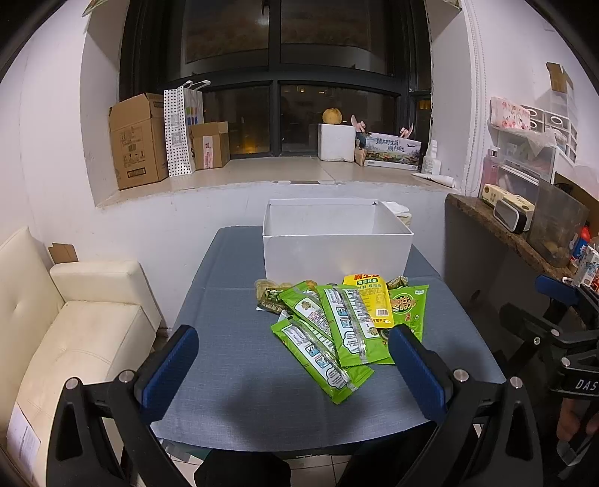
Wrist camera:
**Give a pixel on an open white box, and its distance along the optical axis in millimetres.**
column 337, row 239, 401 millimetres

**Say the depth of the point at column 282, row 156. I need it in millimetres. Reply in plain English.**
Seen from the camera, the point at column 282, row 156 lies at a depth of 1132 millimetres.

